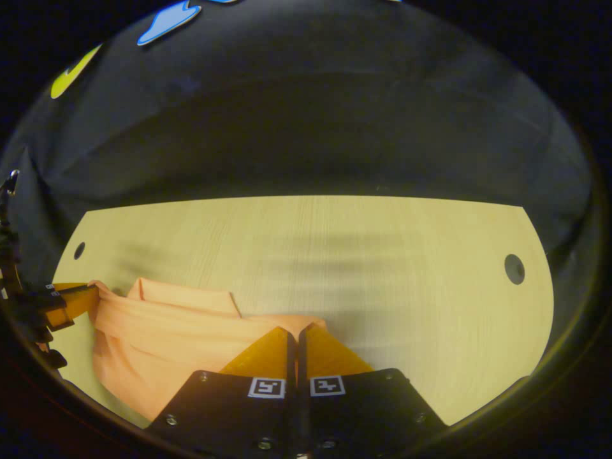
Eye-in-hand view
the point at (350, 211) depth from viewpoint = 286 mm
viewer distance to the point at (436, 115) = 176 mm
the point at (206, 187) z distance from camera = 324 mm
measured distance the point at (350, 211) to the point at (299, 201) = 80 mm
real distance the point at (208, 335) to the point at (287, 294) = 101 mm
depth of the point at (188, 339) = 161 mm
